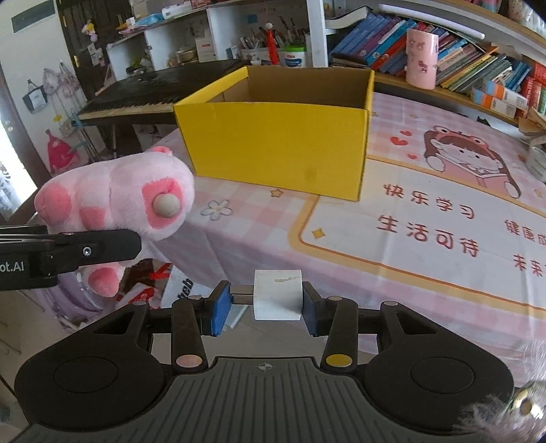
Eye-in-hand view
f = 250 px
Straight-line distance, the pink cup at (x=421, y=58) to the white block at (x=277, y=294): 672 mm.
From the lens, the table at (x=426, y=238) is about 238 mm away.
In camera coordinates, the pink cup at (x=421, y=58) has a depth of 435 mm.
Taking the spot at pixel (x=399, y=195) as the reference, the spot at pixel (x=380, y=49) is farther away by 246 mm.
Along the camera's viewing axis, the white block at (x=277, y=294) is 118 mm out.
